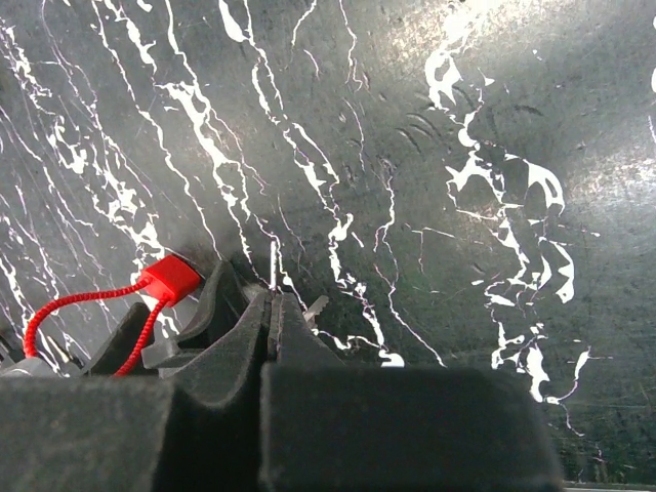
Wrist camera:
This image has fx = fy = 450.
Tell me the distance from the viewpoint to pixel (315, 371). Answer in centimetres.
The depth is 3.5 centimetres.

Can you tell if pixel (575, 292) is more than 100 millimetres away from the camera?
yes

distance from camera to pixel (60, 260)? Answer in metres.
That's 0.402 metres.

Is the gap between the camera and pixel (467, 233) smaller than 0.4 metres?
yes

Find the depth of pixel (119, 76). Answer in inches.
I'd estimate 11.8 inches.

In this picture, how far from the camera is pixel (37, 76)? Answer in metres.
The camera is 0.326 metres from pixel (37, 76).

